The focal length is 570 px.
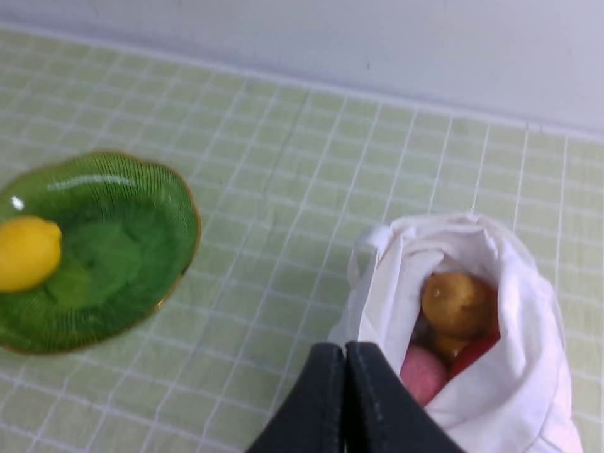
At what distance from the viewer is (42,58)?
824 millimetres

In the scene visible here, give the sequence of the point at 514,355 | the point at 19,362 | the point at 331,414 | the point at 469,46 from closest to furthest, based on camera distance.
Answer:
the point at 331,414
the point at 514,355
the point at 19,362
the point at 469,46

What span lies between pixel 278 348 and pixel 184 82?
41.6 centimetres

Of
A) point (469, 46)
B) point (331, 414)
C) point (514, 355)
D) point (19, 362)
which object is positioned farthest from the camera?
point (469, 46)

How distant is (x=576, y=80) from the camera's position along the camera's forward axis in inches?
26.65

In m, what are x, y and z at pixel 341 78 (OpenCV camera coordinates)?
(0.053, -0.200, 0.773)

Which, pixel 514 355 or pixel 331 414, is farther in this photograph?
pixel 514 355

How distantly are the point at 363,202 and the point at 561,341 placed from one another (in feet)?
0.951

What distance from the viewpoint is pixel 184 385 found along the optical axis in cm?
53.2

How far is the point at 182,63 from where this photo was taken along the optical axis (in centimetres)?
81.3

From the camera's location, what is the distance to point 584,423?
1.643 feet

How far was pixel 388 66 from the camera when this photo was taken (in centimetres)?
73.5

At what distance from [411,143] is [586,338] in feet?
0.997

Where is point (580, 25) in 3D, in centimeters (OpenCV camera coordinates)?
(30.3, -21.9, 61.7)

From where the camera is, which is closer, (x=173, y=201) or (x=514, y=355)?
(x=514, y=355)

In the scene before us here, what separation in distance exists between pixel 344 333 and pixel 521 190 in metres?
0.331

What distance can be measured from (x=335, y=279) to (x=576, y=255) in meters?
0.263

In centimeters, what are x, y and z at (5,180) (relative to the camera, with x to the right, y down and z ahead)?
(-34.8, -5.4, 69.2)

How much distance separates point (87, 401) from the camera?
0.526m

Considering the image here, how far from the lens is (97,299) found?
1.936 ft

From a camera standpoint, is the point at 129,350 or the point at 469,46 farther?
the point at 469,46

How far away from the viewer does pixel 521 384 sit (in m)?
0.392

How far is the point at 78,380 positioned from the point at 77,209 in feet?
0.670
